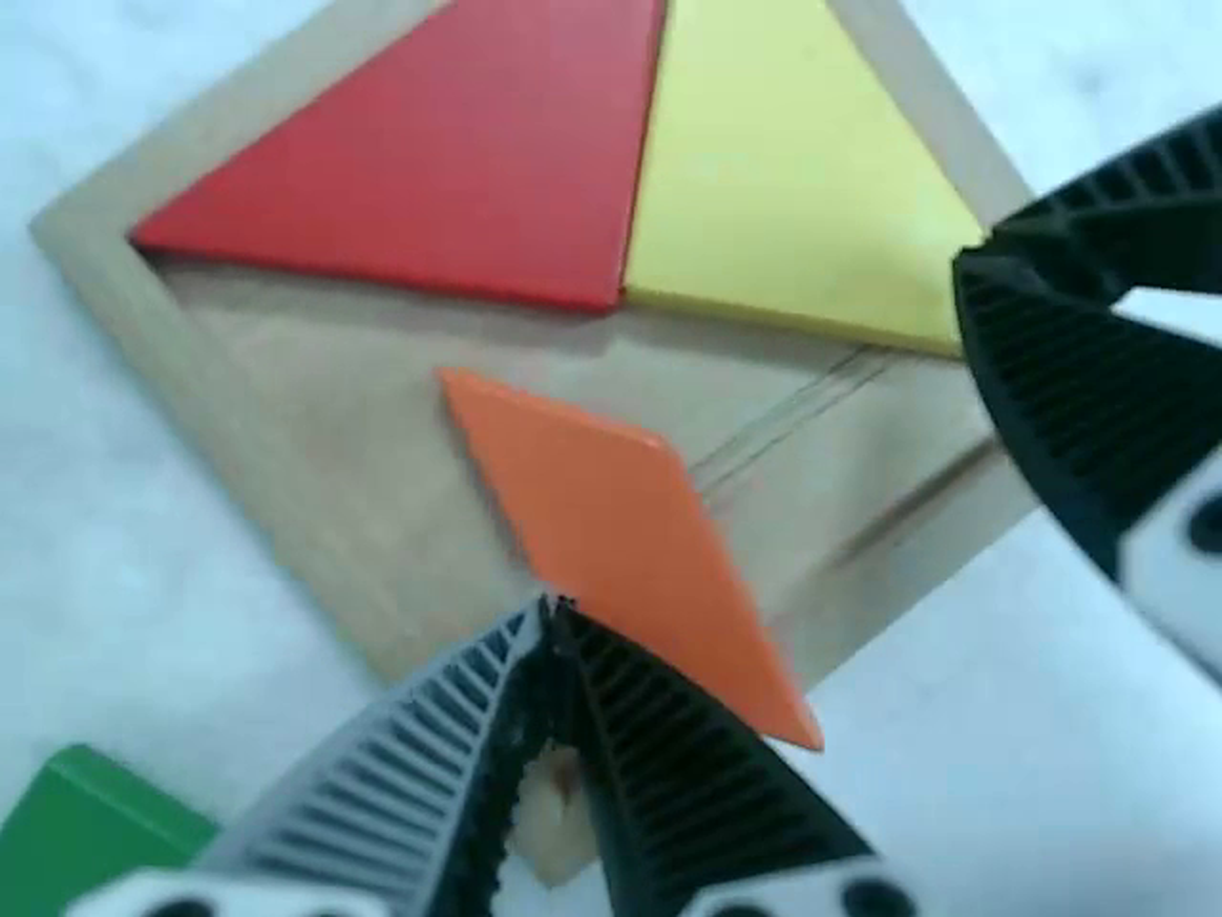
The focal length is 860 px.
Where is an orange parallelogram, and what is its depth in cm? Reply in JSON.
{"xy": [611, 524], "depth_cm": 12.9}
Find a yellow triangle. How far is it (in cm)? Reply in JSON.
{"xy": [781, 193], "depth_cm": 12.7}
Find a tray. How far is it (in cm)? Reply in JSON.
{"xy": [239, 449], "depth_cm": 12.7}
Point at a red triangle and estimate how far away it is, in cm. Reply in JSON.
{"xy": [459, 153], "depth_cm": 12.4}
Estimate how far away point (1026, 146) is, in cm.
13.6
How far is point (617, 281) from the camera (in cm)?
12.7
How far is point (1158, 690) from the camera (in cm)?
14.0
